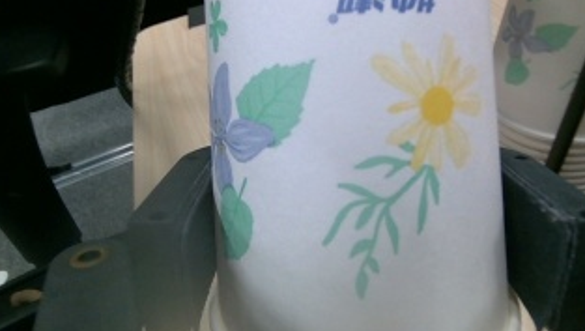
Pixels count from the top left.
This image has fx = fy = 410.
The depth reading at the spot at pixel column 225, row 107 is 62 millimeters.
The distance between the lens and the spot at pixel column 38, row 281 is 414 millimeters.
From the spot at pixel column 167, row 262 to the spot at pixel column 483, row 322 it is 48 millimeters.
